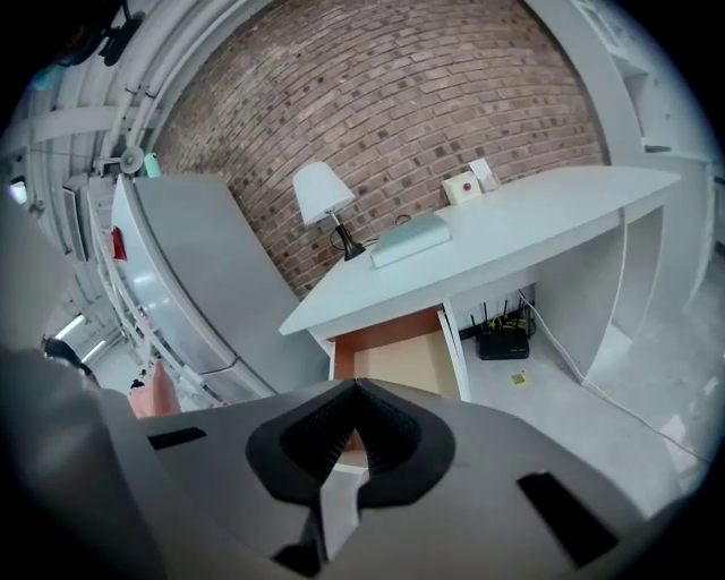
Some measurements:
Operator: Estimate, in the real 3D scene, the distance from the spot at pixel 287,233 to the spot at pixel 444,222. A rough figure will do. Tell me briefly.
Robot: About 30 inches apart.
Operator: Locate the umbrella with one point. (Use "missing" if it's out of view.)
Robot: missing
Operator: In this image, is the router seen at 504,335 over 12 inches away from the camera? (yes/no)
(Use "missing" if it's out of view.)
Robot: yes
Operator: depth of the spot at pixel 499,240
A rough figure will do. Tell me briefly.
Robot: It's about 8 inches away.
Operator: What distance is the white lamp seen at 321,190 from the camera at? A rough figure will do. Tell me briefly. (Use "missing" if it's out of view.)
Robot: Roughly 19 inches from the viewpoint.
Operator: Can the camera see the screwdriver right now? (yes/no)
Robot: no
